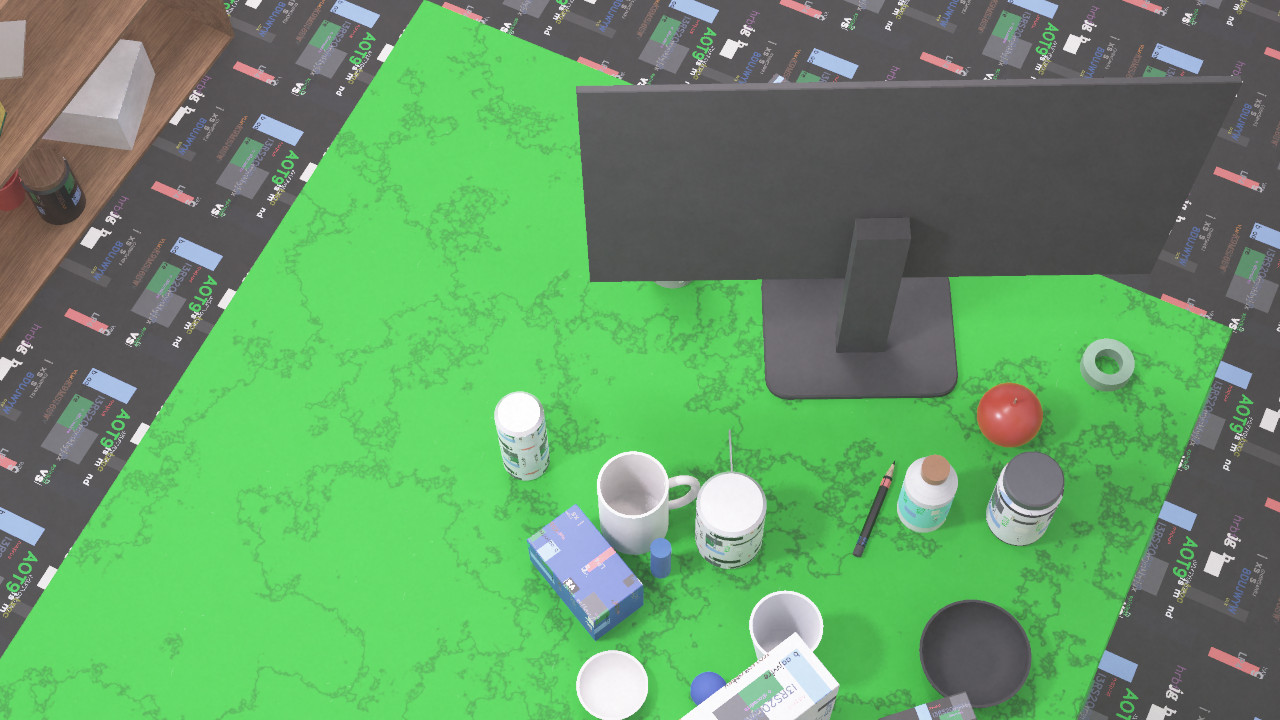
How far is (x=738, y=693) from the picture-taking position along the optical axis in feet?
6.12

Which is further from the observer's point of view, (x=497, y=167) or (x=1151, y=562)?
(x=1151, y=562)

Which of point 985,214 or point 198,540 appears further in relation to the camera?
point 198,540

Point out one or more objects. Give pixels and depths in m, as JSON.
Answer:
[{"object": "cylinder", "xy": [660, 558], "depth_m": 2.099}, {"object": "bottle", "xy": [927, 493], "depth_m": 2.094}]

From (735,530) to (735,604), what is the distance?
4.68 inches

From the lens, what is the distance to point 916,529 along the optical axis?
2.17 m

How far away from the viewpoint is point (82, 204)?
10.641 feet

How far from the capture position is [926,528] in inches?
85.26

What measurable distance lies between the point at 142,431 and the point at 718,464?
124.1 centimetres

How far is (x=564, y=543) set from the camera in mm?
2104

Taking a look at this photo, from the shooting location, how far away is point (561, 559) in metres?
2.10

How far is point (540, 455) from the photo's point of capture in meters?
2.16

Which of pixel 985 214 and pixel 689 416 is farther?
pixel 689 416

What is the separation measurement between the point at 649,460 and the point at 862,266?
30.5 cm

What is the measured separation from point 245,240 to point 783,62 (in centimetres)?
95.8

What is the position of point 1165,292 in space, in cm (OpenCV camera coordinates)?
(84.9, -10.9, 318.4)

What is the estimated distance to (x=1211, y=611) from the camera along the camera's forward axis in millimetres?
2956

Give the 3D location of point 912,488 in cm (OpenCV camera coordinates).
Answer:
(29.1, 13.7, 210.3)
